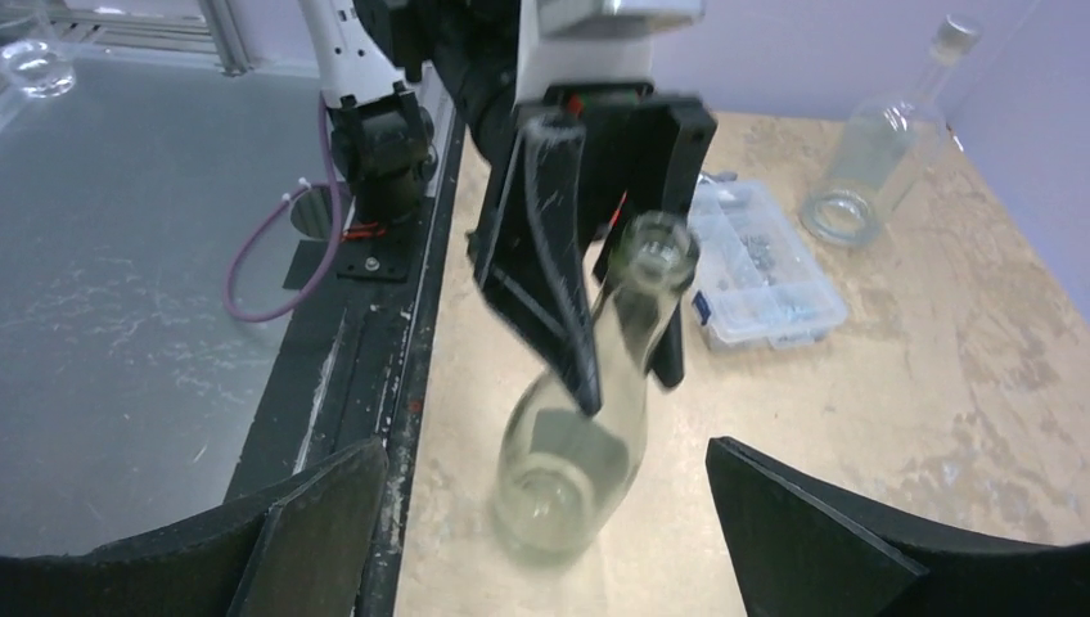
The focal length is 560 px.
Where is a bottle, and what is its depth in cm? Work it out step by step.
Location: (895, 138)
Edge pixels: (863, 104), (934, 158)
Apparent span = √((934 - 863)² + (158 - 104)²) = 89 px
True span ≈ 9.1 cm
Depth = focal length · true span / apparent span = 560 · 9.1 / 89 = 57.3 cm
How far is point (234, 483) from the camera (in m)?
0.42
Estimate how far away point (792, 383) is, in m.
0.53
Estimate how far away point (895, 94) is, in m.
0.57
